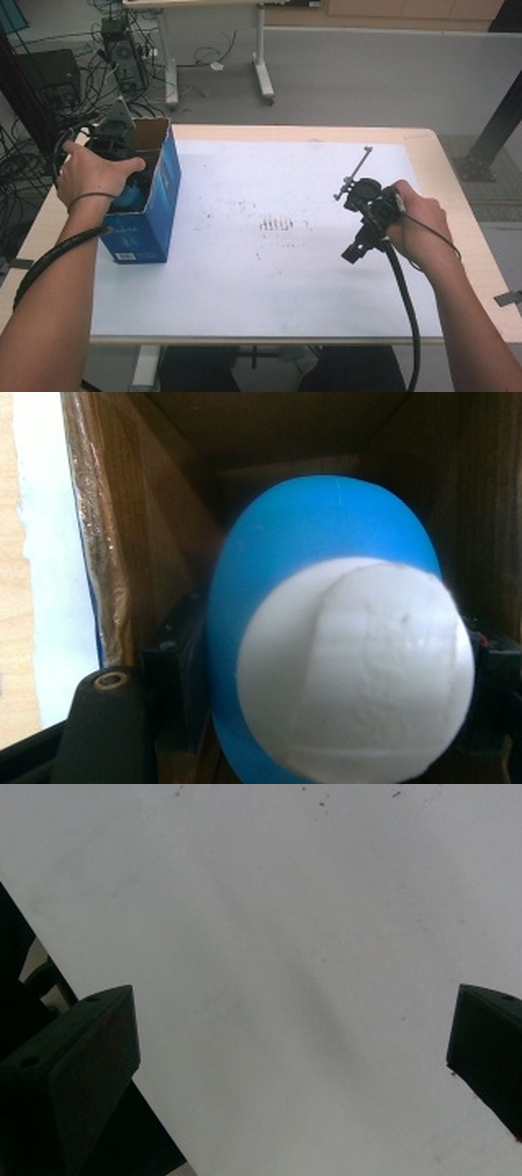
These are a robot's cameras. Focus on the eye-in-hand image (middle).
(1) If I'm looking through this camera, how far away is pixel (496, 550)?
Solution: 84 mm.
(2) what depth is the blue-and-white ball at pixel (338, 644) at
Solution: 59 mm.
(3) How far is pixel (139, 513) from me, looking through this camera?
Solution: 97 mm.
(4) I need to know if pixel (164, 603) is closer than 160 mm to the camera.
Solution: Yep.
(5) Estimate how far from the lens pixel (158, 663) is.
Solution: 68 mm.
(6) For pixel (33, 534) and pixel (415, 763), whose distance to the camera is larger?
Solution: Pixel (33, 534).
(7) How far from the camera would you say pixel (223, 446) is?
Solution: 179 mm.
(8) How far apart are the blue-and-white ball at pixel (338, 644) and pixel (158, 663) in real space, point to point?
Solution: 34 mm.
